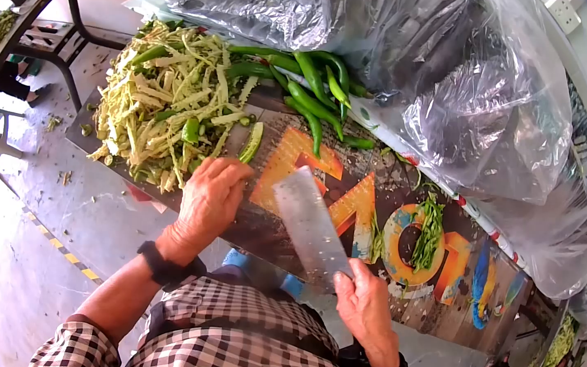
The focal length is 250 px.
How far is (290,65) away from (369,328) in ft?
1.288

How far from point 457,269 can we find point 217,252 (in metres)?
0.977

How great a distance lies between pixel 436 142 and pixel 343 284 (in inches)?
9.50

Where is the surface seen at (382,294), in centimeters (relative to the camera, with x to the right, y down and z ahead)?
(11.2, 13.1, 27.3)

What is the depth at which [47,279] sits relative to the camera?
82.8 cm

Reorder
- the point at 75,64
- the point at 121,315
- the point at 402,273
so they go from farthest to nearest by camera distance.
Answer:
the point at 75,64, the point at 402,273, the point at 121,315

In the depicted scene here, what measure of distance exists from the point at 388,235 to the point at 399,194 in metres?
0.074

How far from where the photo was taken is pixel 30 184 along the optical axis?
0.905 metres

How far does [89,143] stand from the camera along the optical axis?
34.2 centimetres

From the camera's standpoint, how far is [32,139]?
37.78 inches

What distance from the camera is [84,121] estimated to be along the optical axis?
1.129 feet

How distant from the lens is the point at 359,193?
1.314 feet

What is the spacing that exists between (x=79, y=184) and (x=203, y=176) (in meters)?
1.213

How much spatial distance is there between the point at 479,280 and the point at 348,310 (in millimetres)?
397

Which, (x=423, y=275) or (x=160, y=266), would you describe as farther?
(x=423, y=275)

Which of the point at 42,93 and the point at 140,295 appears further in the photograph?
the point at 42,93

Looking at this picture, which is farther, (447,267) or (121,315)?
(447,267)

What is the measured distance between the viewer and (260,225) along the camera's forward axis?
1.209 ft

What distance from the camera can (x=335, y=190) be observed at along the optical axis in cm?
39.5

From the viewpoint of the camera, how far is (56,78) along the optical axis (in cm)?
104.4

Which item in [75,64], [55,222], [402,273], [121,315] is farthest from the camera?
[75,64]

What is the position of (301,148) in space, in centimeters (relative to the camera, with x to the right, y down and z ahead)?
(1.3, -5.5, 39.8)

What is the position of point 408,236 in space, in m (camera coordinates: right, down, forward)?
(0.206, 0.090, 0.406)
